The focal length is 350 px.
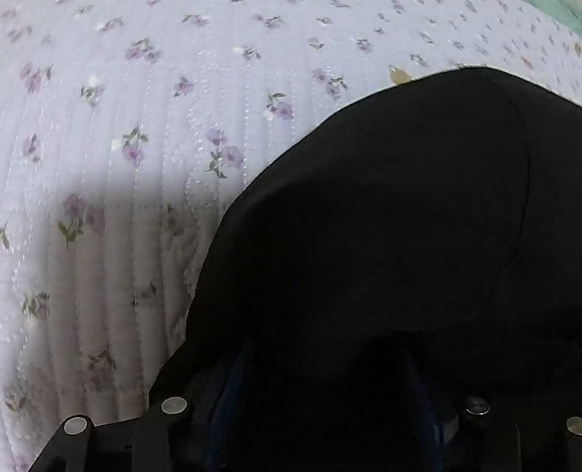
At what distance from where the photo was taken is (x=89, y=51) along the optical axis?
13.0 cm

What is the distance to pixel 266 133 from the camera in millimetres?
145

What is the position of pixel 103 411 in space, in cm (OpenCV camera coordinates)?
(-6.3, 5.6, 9.2)

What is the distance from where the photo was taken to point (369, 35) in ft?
0.615

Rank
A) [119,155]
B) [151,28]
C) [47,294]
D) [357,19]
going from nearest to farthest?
[47,294] < [119,155] < [151,28] < [357,19]

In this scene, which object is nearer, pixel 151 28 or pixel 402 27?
pixel 151 28

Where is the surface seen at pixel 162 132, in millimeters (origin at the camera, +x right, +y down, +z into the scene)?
(-53, -41, 131)

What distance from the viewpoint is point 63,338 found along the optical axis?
0.314 ft

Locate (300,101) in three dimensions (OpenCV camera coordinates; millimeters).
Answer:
(3, -63, 156)

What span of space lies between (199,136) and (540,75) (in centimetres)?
33.2

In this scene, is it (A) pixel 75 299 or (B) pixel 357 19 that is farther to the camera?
(B) pixel 357 19

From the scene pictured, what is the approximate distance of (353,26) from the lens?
186 mm

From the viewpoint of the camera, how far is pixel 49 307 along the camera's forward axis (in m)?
0.097

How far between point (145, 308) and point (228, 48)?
0.125 m

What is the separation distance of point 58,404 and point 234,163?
111mm

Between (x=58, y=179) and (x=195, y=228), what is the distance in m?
0.060

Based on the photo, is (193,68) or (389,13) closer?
(193,68)

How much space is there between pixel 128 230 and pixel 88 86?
2.83 inches

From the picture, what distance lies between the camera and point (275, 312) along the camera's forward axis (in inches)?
3.92

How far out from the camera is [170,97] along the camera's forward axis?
0.449ft

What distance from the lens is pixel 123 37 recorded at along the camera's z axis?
13.7 centimetres

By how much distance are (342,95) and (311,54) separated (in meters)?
0.030

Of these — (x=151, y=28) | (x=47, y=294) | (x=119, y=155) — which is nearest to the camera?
(x=47, y=294)
